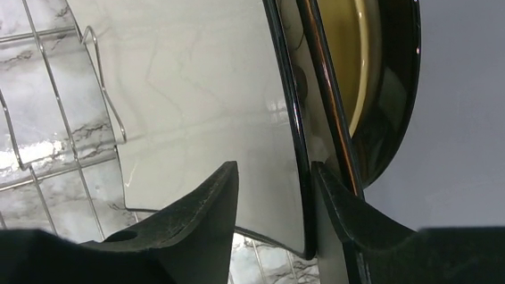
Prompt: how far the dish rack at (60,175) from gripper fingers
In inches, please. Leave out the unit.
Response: 9.6

